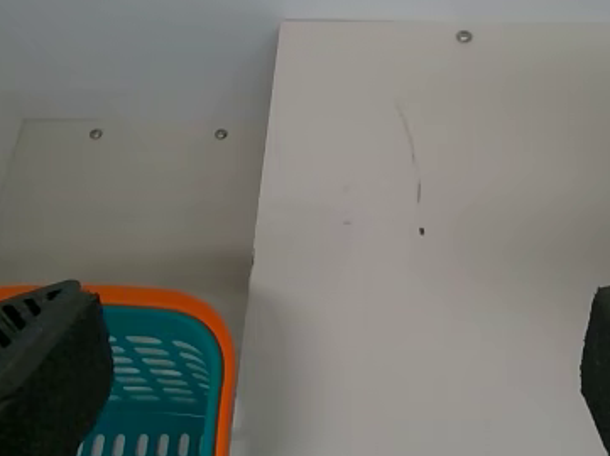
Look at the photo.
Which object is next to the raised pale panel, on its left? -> The plastic basket
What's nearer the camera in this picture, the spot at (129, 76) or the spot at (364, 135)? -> The spot at (364, 135)
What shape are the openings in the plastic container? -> They are elongated slots with rounded ends.
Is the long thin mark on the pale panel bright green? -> No, it's dark grey.
